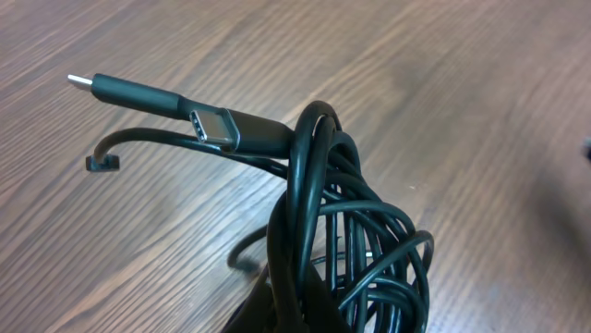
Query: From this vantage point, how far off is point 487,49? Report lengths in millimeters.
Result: Roughly 354 millimeters from the viewpoint.
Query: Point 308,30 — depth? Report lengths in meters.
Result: Around 0.341 meters.
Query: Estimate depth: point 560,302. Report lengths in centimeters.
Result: It's 27.9 centimeters away.
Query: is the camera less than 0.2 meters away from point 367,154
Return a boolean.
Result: false
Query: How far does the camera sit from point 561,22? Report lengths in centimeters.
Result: Depth: 37.5 centimeters.
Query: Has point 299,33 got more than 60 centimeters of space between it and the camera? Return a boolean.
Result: false
